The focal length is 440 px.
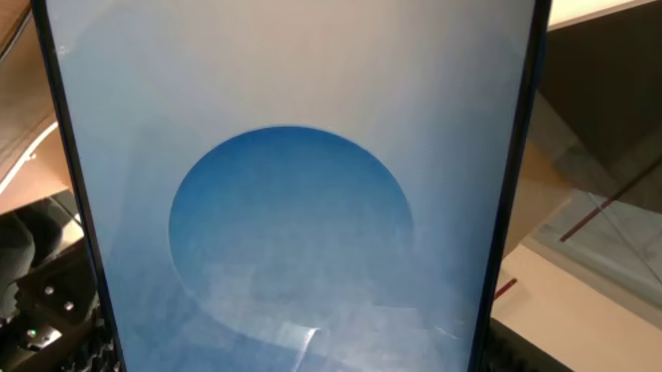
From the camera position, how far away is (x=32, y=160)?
583 millimetres

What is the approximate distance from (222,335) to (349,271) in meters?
0.030

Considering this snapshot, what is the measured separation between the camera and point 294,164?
0.074 m

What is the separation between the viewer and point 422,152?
0.073m

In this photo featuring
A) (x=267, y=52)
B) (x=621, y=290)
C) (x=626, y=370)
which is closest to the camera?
(x=267, y=52)

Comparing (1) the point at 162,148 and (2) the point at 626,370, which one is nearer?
(1) the point at 162,148

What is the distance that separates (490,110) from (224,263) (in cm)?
5.4

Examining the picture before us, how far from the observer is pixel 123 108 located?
69 millimetres

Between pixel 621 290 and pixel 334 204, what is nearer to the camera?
pixel 334 204

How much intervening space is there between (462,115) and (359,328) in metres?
0.046

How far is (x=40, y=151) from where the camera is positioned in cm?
58.4

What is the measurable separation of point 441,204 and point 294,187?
26 mm

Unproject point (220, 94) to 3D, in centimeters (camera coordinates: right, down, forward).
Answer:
(-1.8, -1.5, 6.9)

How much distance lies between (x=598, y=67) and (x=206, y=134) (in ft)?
2.672

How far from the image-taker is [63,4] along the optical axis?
6.2 centimetres

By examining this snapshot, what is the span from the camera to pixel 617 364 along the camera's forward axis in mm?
2080

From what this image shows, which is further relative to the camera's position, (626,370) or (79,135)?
(626,370)

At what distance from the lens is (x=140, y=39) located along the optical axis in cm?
6.5

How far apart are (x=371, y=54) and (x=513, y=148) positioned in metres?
0.028

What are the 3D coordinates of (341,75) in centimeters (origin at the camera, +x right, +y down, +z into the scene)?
(0.1, -1.7, 6.8)

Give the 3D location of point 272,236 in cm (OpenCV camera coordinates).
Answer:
(-1.1, 0.9, 7.9)

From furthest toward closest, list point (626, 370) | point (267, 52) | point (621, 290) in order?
1. point (621, 290)
2. point (626, 370)
3. point (267, 52)

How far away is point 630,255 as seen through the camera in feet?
8.024
